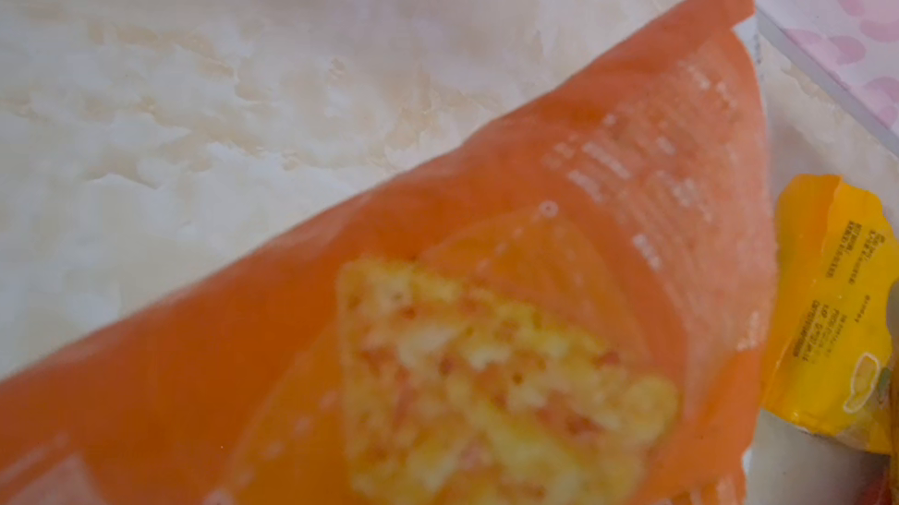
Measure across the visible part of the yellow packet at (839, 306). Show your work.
Real size ≈ 12.8 cm
Endpoints: (808, 428), (869, 193)
Size in the image = √((869 - 808)² + (428 - 193)²) = 243 px
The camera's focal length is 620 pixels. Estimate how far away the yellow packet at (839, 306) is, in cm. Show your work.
Depth = focal length · real size / size in the image = 620 · 12.8 / 243 = 32.7 cm
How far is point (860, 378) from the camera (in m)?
0.352
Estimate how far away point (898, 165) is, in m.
0.506
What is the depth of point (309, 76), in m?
0.305
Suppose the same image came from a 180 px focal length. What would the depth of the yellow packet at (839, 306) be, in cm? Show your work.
Depth = focal length · real size / size in the image = 180 · 12.8 / 243 = 9.5 cm
